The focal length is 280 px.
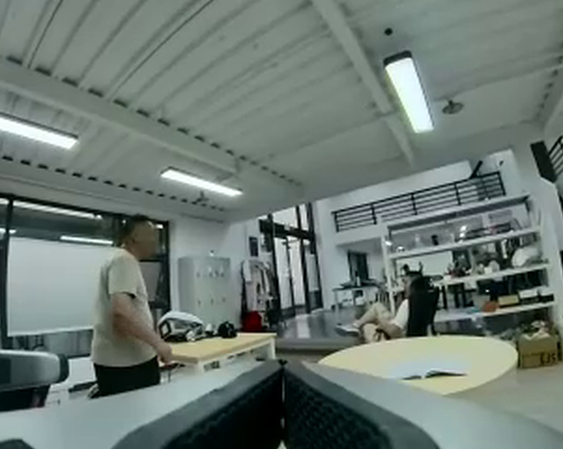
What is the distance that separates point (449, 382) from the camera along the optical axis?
853 mm

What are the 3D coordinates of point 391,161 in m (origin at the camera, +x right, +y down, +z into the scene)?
(1.635, -0.932, 3.958)

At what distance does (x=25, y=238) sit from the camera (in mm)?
2984

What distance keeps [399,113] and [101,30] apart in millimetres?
2754

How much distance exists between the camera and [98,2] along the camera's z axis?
4.085ft

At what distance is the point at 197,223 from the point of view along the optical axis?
517.9 centimetres

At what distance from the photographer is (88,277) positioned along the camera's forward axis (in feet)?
11.931

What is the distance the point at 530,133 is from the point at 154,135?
447.3cm

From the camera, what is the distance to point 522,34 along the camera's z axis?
159.7 cm

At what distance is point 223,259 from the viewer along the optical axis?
4.897m

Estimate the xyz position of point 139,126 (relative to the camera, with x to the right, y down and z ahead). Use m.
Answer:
(-1.298, -0.895, 2.345)

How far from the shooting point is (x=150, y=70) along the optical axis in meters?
1.889

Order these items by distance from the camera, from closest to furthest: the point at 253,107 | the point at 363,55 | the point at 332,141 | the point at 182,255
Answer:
the point at 363,55, the point at 253,107, the point at 332,141, the point at 182,255

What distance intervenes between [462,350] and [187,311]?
400.8cm

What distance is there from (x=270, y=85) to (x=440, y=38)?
1.429 metres

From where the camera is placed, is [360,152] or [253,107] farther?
[360,152]

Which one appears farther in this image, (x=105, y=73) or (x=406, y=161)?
(x=406, y=161)

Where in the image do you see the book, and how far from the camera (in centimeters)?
(436, 375), 94.6 centimeters
